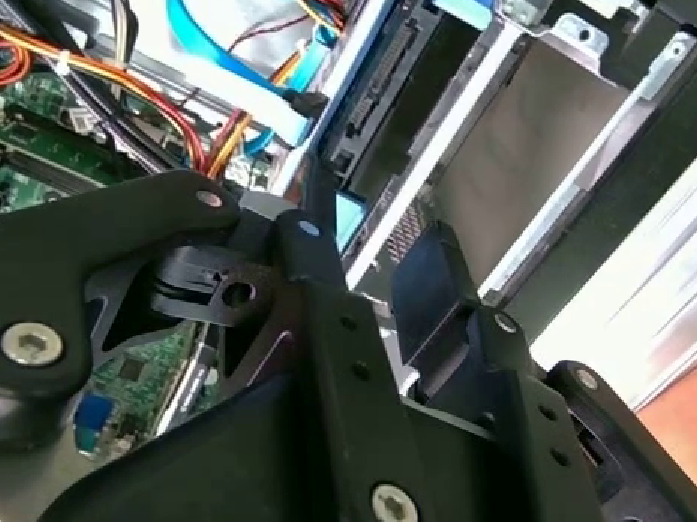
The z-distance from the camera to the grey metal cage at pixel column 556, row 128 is 24 cm.
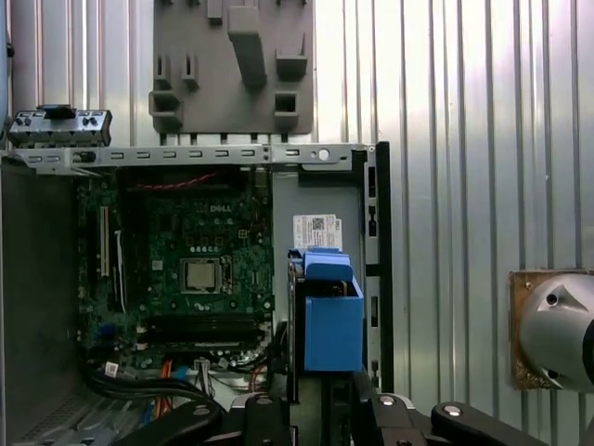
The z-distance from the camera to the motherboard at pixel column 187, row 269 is 46 cm.
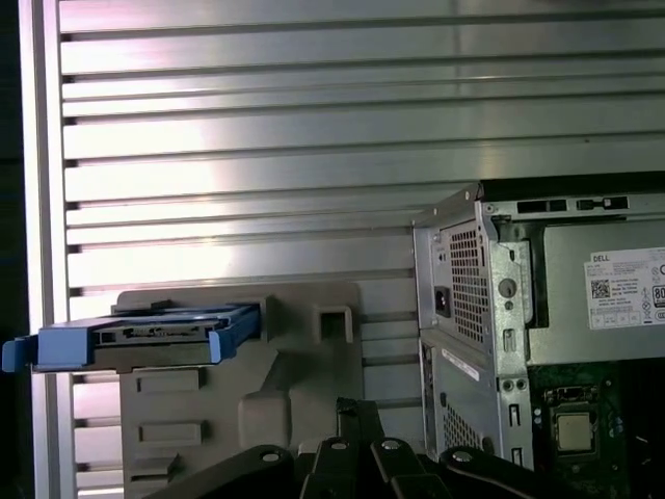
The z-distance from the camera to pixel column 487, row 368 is 22 cm.
